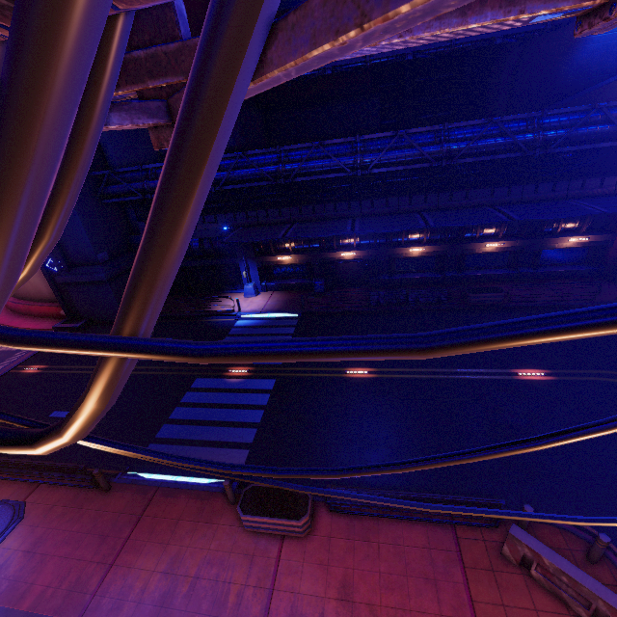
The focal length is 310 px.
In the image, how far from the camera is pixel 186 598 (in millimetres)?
8297

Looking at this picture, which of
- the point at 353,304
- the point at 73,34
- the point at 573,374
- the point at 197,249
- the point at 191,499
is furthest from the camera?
the point at 197,249

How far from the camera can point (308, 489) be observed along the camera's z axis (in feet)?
8.41

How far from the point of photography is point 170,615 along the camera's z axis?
8.02 meters

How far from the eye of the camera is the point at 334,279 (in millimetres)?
25203

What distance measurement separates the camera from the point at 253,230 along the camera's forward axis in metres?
21.5

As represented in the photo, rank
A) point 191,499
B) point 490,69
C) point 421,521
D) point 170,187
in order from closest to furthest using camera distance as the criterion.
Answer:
1. point 170,187
2. point 421,521
3. point 191,499
4. point 490,69

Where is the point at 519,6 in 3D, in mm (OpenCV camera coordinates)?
(1051, -1508, 1539)

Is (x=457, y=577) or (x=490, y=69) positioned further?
(x=490, y=69)

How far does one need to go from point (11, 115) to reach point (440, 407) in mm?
14792

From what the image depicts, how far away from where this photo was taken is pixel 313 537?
923cm

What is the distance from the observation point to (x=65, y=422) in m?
2.21

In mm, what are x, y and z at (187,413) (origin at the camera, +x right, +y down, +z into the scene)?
(-5791, 5006, 14766)

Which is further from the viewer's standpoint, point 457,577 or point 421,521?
point 421,521

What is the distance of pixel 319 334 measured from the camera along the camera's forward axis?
19641 millimetres

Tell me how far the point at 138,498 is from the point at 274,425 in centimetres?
545

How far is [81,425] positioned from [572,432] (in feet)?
10.3

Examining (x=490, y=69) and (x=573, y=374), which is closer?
(x=573, y=374)

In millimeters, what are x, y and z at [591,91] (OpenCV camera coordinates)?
(18544, -14248, 20219)

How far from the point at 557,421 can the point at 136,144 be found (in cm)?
3147

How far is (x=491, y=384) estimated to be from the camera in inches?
556

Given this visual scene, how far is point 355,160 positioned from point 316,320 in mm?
10501

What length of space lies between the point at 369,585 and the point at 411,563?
4.17 feet
